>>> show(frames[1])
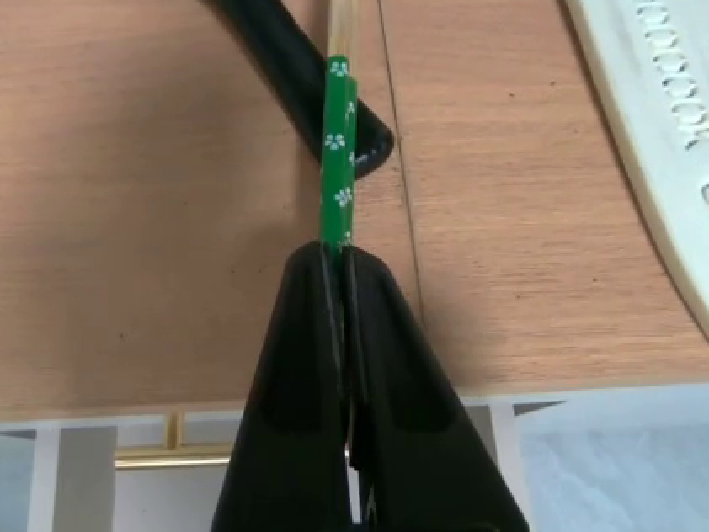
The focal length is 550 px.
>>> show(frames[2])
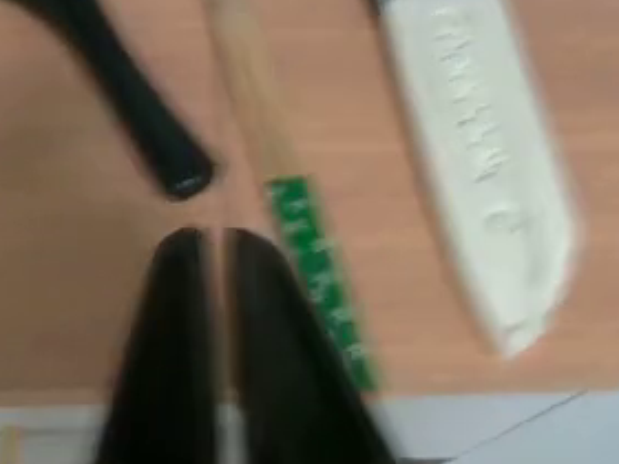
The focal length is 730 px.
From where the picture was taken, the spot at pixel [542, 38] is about 32 centimetres away.
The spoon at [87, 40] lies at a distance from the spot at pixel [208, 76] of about 5 centimetres.
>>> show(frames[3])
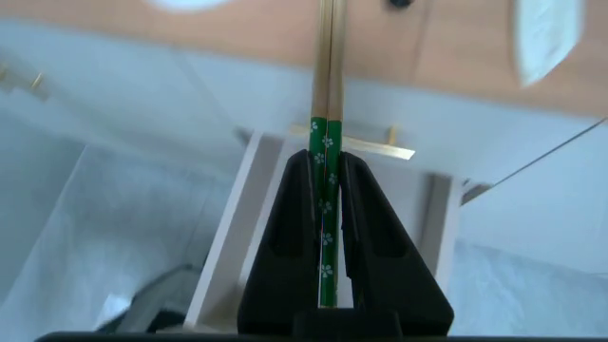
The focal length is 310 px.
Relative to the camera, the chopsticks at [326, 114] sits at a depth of 13 centimetres.
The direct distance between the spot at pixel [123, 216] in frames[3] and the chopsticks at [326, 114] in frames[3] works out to 122 centimetres.
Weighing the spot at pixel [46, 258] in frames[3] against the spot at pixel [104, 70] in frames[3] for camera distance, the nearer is the spot at pixel [104, 70] in frames[3].
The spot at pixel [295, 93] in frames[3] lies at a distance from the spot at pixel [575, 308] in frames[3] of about 103 centimetres.
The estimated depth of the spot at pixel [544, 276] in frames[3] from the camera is 88 centimetres.
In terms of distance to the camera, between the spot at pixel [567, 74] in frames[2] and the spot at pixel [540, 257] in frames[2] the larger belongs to the spot at pixel [567, 74] in frames[2].
